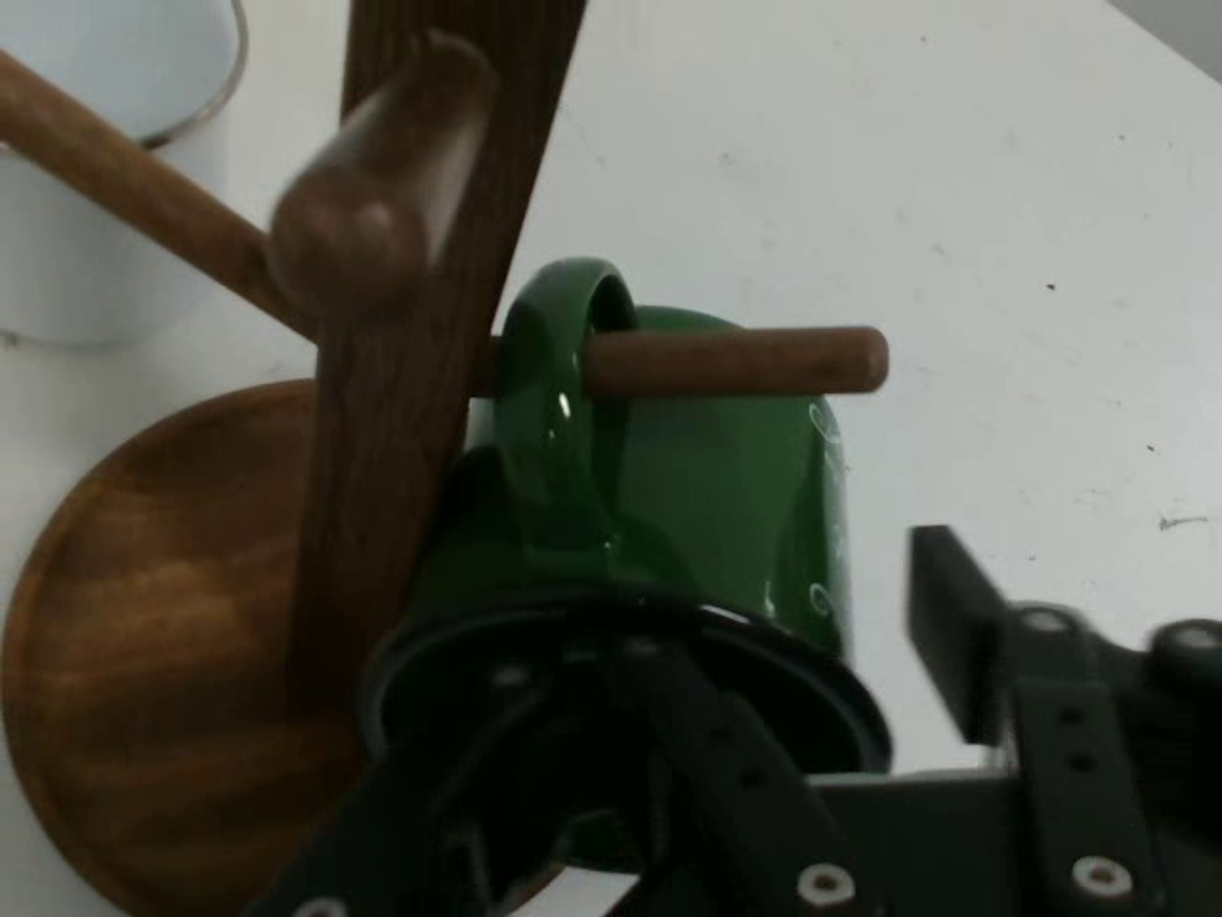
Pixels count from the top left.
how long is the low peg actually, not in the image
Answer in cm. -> ~4 centimeters
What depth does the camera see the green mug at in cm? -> ~18 centimeters
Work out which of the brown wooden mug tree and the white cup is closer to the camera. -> The brown wooden mug tree
